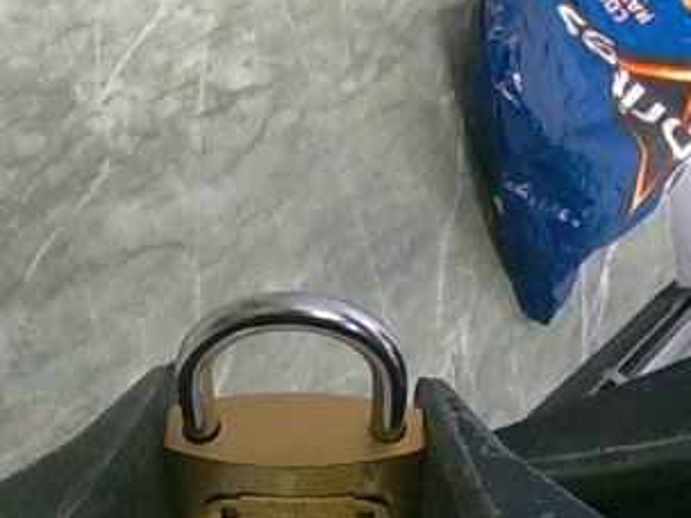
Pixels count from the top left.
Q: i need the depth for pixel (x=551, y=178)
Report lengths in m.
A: 0.413 m
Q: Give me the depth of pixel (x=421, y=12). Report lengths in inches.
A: 15.6 in
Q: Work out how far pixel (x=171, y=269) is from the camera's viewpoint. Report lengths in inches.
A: 11.7 in
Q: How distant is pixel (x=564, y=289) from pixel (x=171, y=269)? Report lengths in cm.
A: 23.4 cm
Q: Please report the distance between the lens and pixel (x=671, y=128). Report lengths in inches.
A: 17.8 in
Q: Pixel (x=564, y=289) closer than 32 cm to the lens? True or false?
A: false
